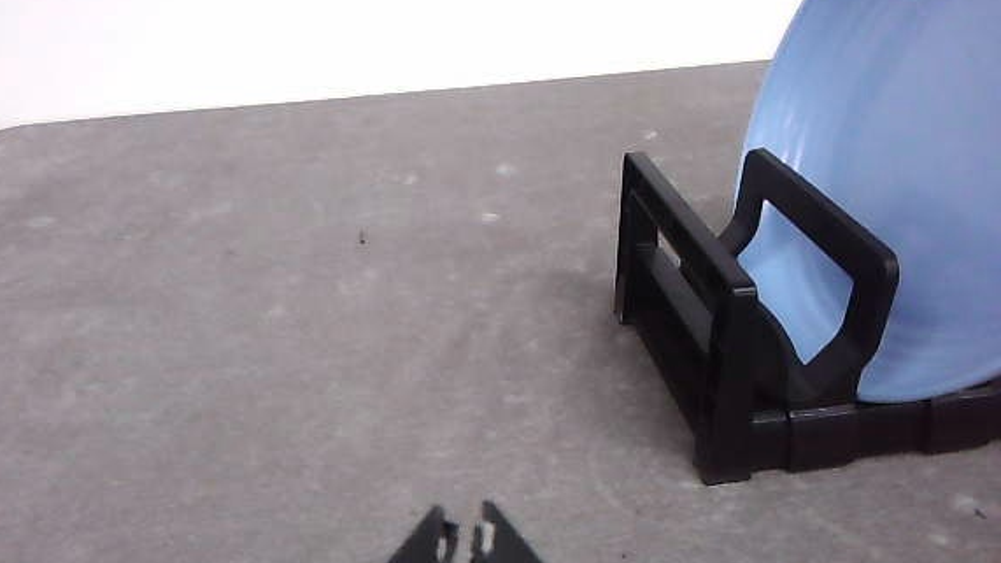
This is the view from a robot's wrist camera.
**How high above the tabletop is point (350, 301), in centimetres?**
It's 0.0 centimeters up.

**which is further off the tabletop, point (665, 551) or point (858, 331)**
It's point (858, 331).

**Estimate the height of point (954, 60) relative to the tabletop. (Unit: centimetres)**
Its height is 10.9 centimeters.

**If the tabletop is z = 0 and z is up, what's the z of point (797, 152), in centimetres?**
Its height is 6.3 centimeters.

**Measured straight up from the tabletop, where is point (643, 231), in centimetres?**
Its height is 4.6 centimeters.

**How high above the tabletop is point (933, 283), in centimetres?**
It's 4.6 centimeters up.

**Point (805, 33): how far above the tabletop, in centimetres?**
Its height is 10.8 centimeters.

